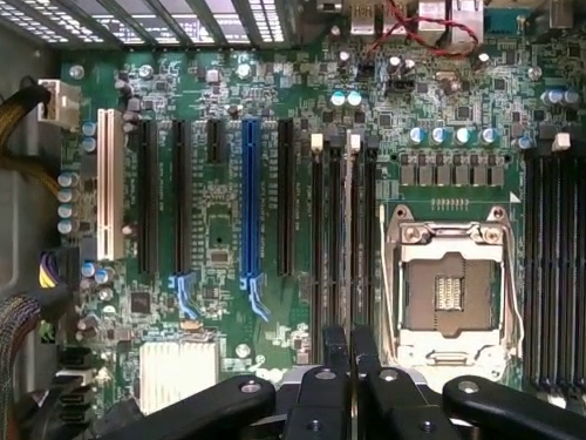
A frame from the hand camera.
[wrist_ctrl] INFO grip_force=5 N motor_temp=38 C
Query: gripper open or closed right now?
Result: It looks closed or nearly closed, with the two fingers right next to each other.
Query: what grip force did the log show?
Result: The log shows a grip force of 5 N.
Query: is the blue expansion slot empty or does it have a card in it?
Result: The blue slot is empty, with no card in it.
Query: what depth is the spot seen at (343, 217) at
Roughly is fine.
Result: about 0.27 m
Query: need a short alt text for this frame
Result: Robot gripper over a green computer motherboard
